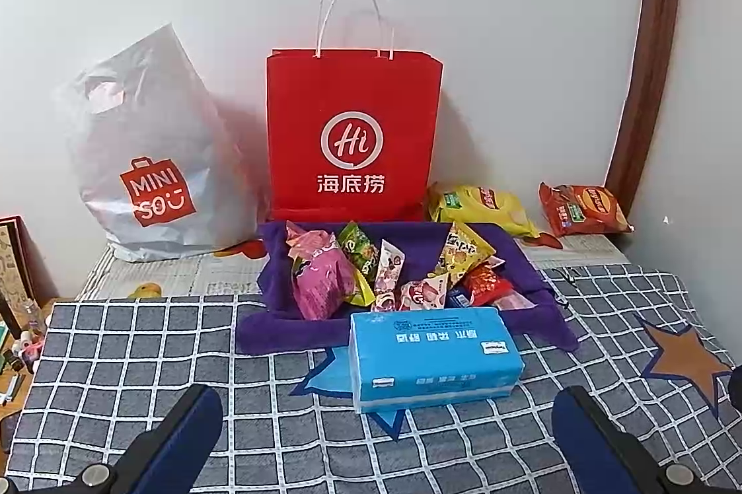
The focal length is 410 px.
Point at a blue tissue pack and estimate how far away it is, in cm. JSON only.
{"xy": [434, 360], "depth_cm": 35.6}
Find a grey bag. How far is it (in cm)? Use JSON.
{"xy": [156, 158], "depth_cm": 43.5}
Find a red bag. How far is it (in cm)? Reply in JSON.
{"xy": [355, 132], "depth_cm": 52.4}
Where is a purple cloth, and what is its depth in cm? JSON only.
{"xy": [288, 329], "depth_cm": 40.2}
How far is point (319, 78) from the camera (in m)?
0.47
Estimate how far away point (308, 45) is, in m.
0.54
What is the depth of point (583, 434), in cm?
9.0
